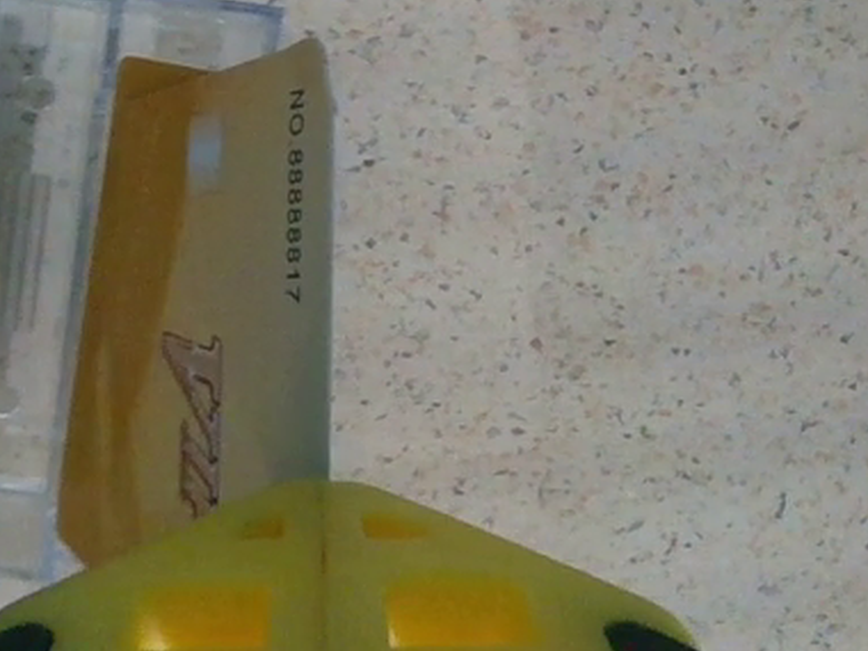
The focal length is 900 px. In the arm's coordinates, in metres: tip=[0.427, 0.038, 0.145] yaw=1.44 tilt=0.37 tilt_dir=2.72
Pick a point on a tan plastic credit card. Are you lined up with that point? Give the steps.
Tan plastic credit card: pixel (199, 403)
Spot straight below the gripper: (263, 275)
Gap right in the image ≈ -0.014 m
Gap up in the image ≈ 0.003 m
Image right, in the arm's axes = (cos(yaw), sin(yaw)) = (cos(1.44), sin(1.44)) = (0.130, 0.991)
Image up, in the arm's axes = (-sin(yaw), cos(yaw)) = (-0.991, 0.130)
Move = gap right * image right + gap up * image up = -0.014 * (0.130, 0.991) + 0.003 * (-0.991, 0.130) = (-0.005, -0.013) m
Target = tip + move = (0.427, 0.038) + (-0.005, -0.013) = (0.422, 0.025) m
Distance to move = sqrt((-0.005)^2 + (-0.013)^2) = 0.014 m
Lined up (within 0.02 m)? 0.014 < 0.02, so yes
